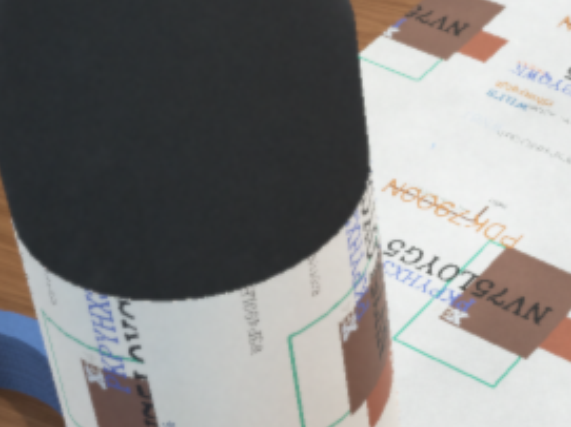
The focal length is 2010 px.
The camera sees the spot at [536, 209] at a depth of 62.9 cm.
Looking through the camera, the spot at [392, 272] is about 61.5 cm away.
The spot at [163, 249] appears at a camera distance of 39.1 cm.
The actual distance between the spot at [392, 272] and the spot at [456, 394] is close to 5.5 cm.
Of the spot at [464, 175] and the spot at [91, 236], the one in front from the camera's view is the spot at [91, 236].
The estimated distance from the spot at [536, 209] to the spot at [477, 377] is 7.3 cm.
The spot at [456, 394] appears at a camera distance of 57.5 cm.
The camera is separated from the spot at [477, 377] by 57.9 cm.
